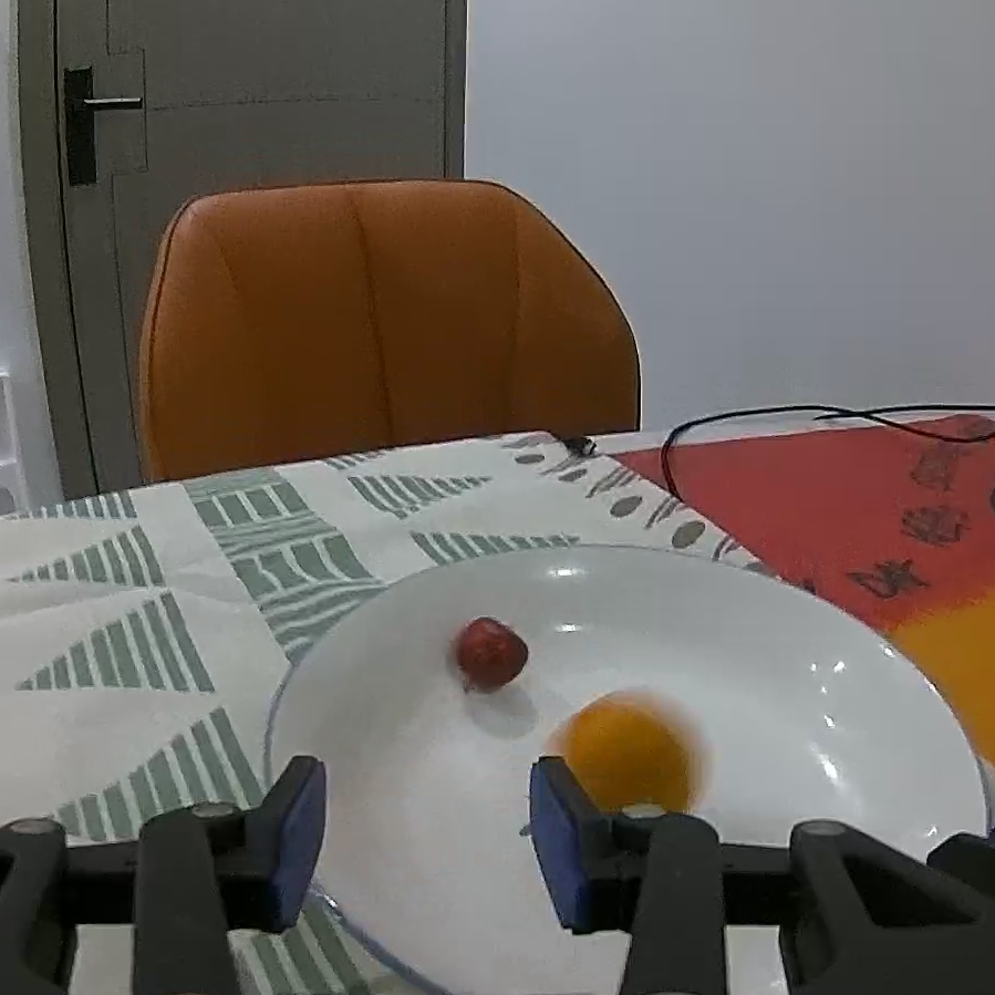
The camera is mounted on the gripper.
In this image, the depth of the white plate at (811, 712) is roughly 25.3 centimetres.
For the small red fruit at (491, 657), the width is 2.4 centimetres.
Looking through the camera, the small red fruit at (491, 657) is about 27.3 centimetres away.
